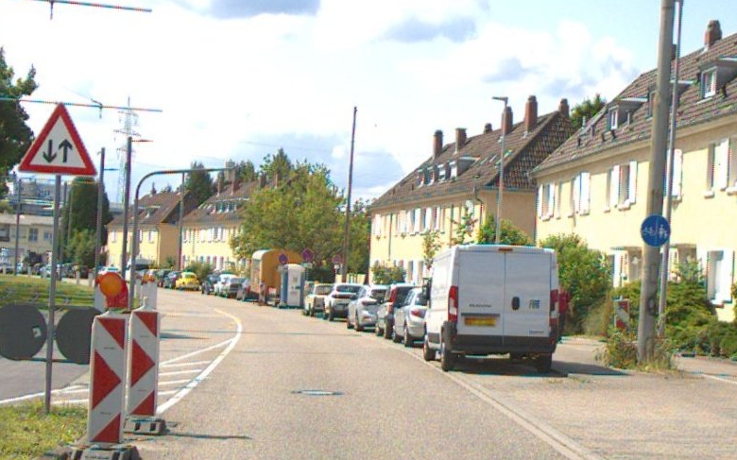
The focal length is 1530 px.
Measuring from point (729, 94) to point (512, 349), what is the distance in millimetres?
19018

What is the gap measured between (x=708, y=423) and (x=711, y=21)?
39525 millimetres

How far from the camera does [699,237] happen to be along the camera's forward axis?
43599mm

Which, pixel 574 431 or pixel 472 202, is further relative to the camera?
pixel 472 202

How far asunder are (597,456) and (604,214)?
4092cm

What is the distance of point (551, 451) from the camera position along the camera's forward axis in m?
14.6

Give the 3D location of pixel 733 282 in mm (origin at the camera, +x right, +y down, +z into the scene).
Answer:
(8608, 1197, 35742)

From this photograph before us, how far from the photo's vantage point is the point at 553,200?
62.6m

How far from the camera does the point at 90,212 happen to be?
12895mm

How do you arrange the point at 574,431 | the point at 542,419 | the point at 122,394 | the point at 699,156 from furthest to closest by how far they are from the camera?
the point at 699,156
the point at 542,419
the point at 574,431
the point at 122,394

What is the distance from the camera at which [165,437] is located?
49.1ft

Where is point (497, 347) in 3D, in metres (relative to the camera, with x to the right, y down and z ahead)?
(2.33, 2.01, 27.47)

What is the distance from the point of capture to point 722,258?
136 feet

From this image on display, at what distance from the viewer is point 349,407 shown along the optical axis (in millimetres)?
19074

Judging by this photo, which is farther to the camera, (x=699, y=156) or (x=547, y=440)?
(x=699, y=156)

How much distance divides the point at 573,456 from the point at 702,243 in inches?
1187

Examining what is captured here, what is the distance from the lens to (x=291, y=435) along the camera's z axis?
50.7 feet

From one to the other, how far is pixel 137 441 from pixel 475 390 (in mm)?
8861

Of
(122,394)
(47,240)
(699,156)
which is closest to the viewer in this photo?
(47,240)

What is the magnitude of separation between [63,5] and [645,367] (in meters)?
16.0

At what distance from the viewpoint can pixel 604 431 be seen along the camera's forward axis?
16.8 meters

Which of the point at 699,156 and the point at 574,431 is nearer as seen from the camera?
the point at 574,431

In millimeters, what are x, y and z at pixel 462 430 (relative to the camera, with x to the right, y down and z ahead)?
(1020, 2065, 16437)
